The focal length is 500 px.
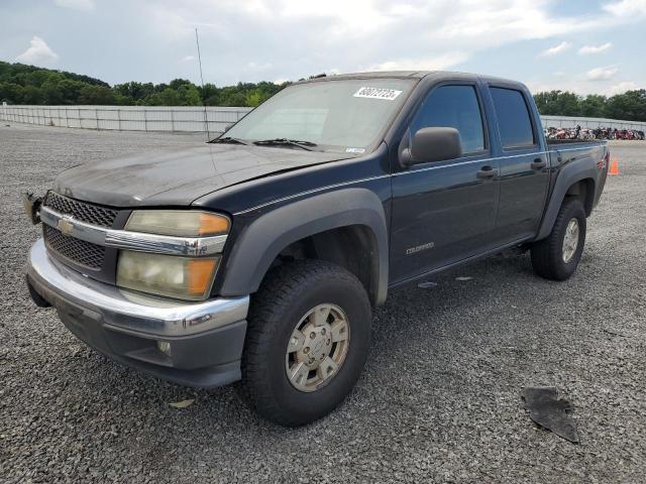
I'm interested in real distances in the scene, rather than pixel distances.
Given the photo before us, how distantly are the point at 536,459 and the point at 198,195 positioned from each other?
1.92 meters

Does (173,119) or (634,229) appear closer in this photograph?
(634,229)

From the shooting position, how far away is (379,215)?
2730 millimetres

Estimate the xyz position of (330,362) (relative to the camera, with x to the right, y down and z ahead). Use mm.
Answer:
(39, 615, 2562)

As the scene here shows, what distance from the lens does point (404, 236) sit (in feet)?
9.80

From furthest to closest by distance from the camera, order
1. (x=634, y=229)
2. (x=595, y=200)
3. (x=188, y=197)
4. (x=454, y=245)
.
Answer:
(x=634, y=229)
(x=595, y=200)
(x=454, y=245)
(x=188, y=197)

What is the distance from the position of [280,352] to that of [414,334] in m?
1.58

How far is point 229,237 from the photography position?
2113 mm

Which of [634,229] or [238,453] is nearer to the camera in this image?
[238,453]

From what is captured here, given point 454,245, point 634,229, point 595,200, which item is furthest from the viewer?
point 634,229

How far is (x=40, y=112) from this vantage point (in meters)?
47.9

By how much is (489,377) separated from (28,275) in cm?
268

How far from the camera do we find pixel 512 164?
3.89 meters

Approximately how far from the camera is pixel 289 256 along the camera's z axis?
268cm

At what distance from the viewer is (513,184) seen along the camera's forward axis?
391 centimetres

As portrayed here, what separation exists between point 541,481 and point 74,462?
2.03 metres

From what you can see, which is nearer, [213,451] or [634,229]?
[213,451]

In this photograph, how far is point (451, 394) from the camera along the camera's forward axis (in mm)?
2805

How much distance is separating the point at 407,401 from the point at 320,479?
76 cm

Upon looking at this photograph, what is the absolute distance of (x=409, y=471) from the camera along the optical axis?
2.20 m

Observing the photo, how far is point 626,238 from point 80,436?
6801mm

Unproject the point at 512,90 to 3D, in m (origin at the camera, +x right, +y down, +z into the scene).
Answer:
(1.62, -1.30, 4.29)

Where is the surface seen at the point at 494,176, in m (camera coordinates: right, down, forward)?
(1.25, -0.47, 3.66)
